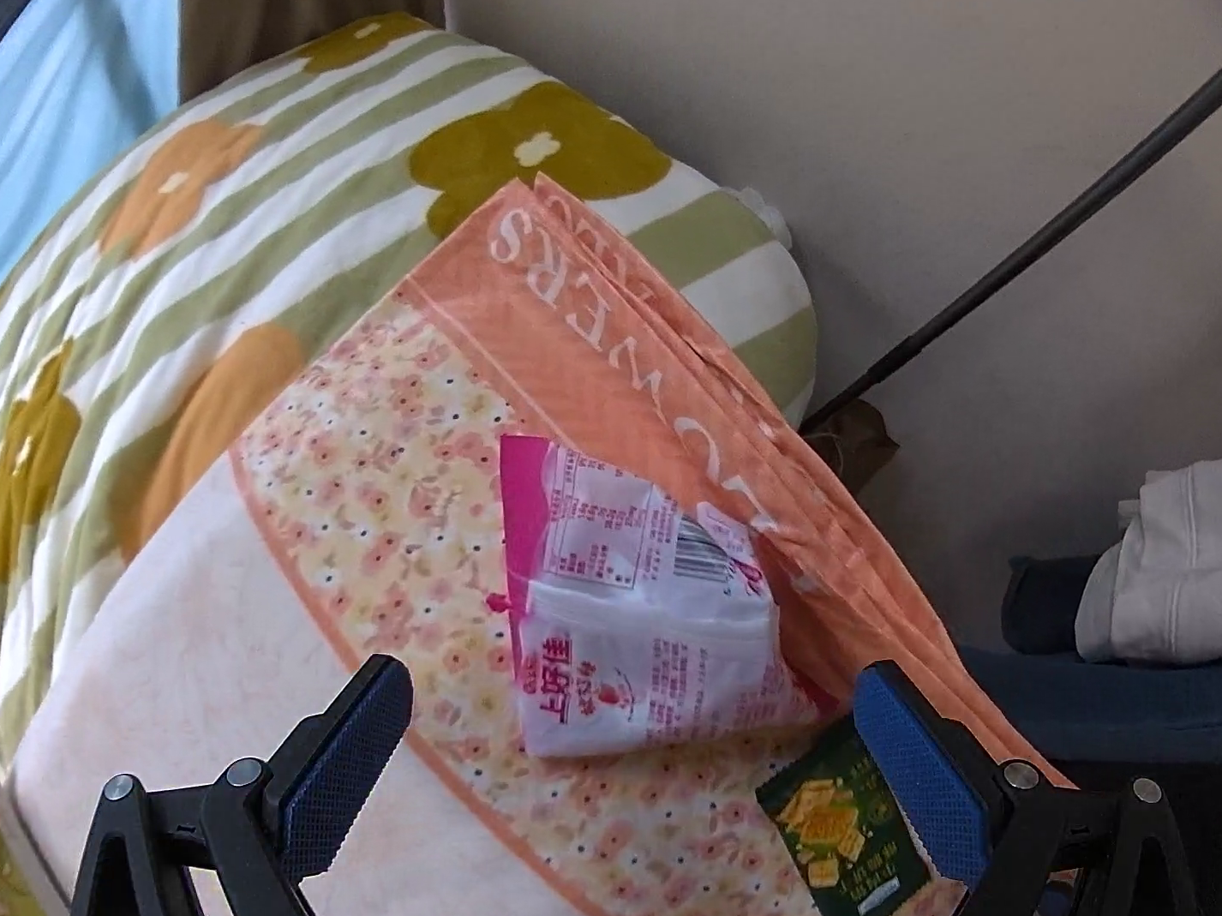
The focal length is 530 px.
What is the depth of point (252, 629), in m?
0.161
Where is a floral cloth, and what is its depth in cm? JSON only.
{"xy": [430, 520], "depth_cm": 18.5}
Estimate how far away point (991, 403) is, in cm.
55.2
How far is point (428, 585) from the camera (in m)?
0.177
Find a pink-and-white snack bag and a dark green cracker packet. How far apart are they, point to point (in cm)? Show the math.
Pink-and-white snack bag: at (636, 623), depth: about 14.3 cm
Dark green cracker packet: at (841, 837), depth: about 15.9 cm
Difference in the image plane: about 11.9 cm
Depth difference = 15.9 - 14.3 = 1.6 cm
Distance = sqrt(difference in the image plane^2 + depth difference^2) = sqrt(11.9^2 + 1.6^2) = 12.0 cm
